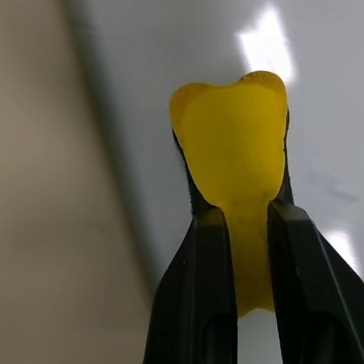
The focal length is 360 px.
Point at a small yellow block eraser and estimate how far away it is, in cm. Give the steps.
Pixel: (233, 161)
Opposite edges: (224, 85), (265, 308)
Apparent size = sqrt((265 - 224)**2 + (308 - 85)**2) = 227 px
True size ~ 6.2 cm
Depth = focal length * true size / apparent size = 360 * 6.2 / 227 = 9.8 cm
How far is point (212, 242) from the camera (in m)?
0.075
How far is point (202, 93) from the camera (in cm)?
10.3
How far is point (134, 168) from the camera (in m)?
0.139
